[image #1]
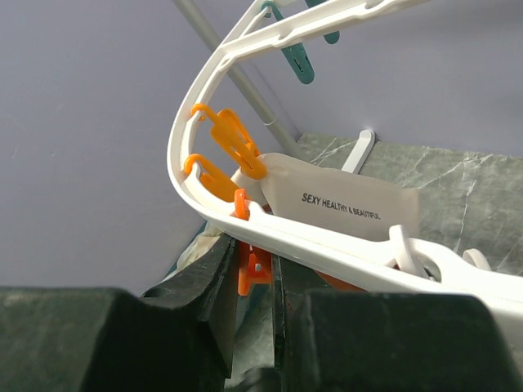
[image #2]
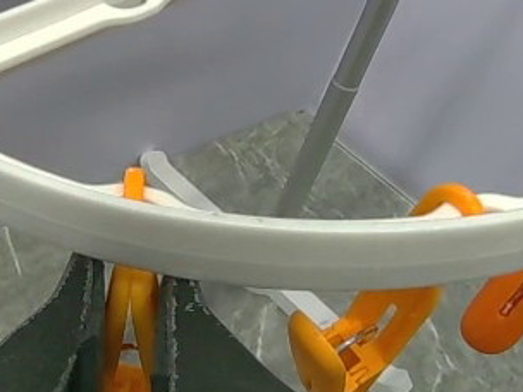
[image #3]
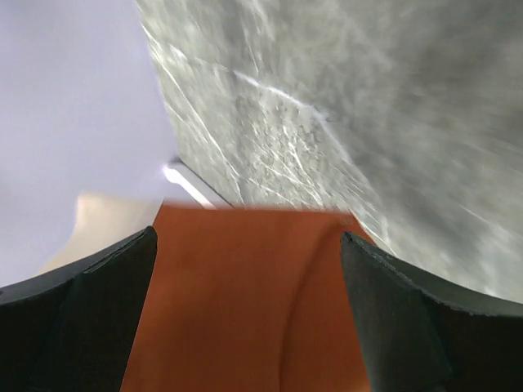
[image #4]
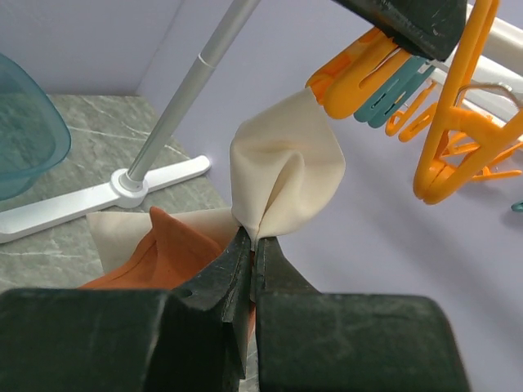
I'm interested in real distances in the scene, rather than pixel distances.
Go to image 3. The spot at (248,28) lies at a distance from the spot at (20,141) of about 30 centimetres.
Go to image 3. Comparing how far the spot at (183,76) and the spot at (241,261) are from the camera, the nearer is the spot at (241,261).
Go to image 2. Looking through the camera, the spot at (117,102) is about 67 centimetres away.
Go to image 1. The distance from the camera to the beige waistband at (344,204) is 21 centimetres.
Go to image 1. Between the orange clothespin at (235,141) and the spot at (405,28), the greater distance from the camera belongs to the spot at (405,28).
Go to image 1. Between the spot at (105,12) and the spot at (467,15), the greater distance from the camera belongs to the spot at (105,12).
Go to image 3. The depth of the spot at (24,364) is 7 centimetres.
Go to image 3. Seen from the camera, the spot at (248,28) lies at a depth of 23 centimetres.
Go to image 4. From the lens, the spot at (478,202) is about 42 centimetres away.
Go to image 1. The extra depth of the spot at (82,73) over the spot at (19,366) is 51 centimetres.
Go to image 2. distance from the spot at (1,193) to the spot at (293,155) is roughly 80 centimetres
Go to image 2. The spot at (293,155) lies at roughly 91 centimetres from the camera.
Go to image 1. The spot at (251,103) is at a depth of 47 centimetres.
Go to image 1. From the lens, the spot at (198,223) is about 76 centimetres away.
